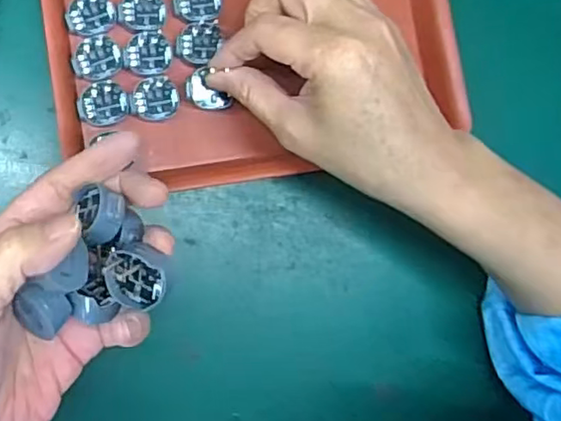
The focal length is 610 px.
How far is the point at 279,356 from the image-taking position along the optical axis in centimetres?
38.6

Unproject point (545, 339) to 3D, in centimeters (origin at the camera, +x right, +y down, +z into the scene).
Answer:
(13.1, 6.3, 38.0)

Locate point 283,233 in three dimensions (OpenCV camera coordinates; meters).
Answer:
(-0.002, 0.012, 0.381)

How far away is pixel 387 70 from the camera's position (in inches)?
11.50

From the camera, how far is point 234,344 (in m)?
0.376

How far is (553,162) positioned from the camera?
0.474 m

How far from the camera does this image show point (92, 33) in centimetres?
32.3

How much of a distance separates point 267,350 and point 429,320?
0.101 m

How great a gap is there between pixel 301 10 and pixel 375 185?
0.091 meters

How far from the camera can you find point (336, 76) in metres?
0.284

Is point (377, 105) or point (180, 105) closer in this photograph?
point (377, 105)

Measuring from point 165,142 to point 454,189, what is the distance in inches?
5.86

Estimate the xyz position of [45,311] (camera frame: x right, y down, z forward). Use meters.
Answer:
(-0.098, 0.043, 0.249)

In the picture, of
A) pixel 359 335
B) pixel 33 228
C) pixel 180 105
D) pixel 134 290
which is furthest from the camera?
pixel 359 335

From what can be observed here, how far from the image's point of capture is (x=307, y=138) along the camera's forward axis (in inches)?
12.14

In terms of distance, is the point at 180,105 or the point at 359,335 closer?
the point at 180,105

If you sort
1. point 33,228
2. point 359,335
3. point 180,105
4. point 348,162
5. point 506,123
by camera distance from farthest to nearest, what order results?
point 506,123 → point 359,335 → point 180,105 → point 348,162 → point 33,228

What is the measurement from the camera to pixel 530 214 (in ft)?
1.092

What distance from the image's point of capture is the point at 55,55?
310mm

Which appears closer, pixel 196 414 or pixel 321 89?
pixel 321 89

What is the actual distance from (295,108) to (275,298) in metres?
0.126

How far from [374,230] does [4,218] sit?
23.0 centimetres

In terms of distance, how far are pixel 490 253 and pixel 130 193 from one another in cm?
17.8
